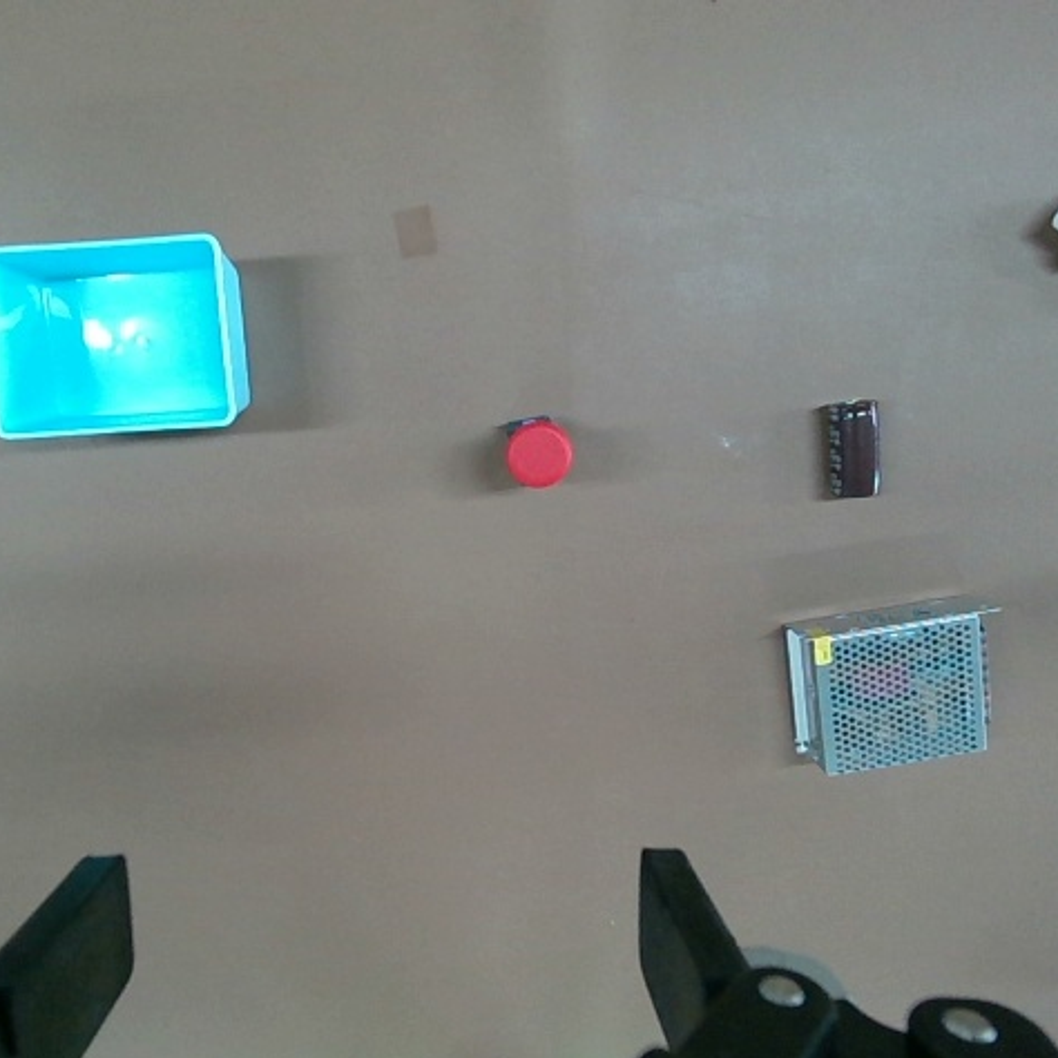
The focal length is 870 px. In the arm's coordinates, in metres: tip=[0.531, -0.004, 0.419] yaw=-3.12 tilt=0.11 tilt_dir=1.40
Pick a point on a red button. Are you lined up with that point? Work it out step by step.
Red button: at (539, 447)
Spot straight below the gripper: (441, 515)
Gap right in the image ≈ 0.059 m
Gap up in the image ≈ 0.050 m
Image right, in the arm's axes = (cos(yaw), sin(yaw)) = (cos(-3.12), sin(-3.12)) = (-1.000, -0.022)
Image up, in the arm's axes = (-sin(yaw), cos(yaw)) = (0.022, -1.000)
Move = gap right · image right + gap up · image up = 0.059 · (-1.000, -0.022) + 0.050 · (0.022, -1.000) = (-0.058, -0.051) m
New position = tip + move = (0.531, -0.004) + (-0.058, -0.051) = (0.473, -0.055) m
Distance to move = √((-0.058)² + (-0.051)²) = 0.077 m
Lined up (within 0.02 m)? 0.077 ≥ 0.02, so no
